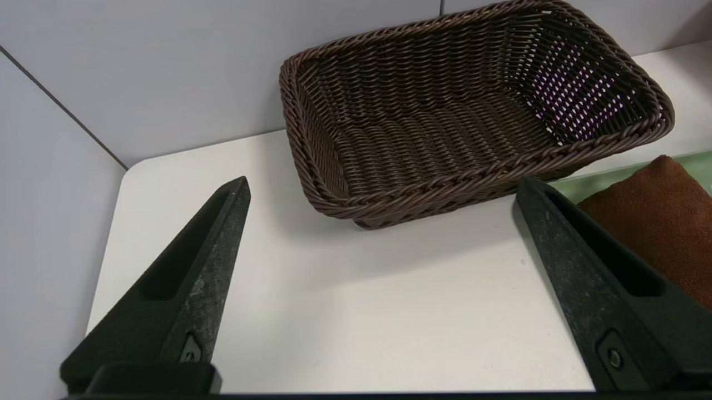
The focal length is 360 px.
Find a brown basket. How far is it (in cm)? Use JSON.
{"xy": [461, 111], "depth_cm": 41.5}
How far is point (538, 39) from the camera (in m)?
0.375
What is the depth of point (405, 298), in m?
0.314
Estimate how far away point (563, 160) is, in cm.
25.8
